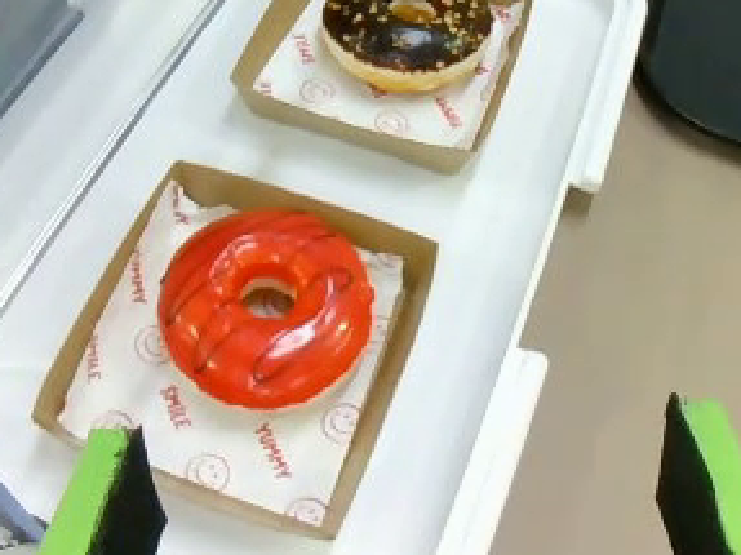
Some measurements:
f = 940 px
(1) How wide is the red donut at 259,360, so I know how far to open the claw? [cm] Tell me briefly.
Solution: 8.8 cm, roughly.
(2) How far does the red donut at 259,360 lie from the point of view of this shot? [cm] Tell me briefly.
Solution: Around 36.7 cm.
